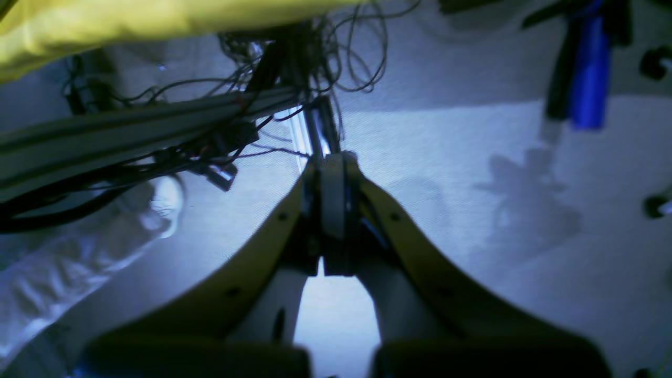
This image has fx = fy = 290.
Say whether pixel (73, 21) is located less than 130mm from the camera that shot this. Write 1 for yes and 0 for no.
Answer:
0
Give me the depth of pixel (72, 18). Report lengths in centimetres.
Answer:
Depth: 21.8cm.
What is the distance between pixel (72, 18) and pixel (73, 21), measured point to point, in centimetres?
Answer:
They're about 0.2cm apart.
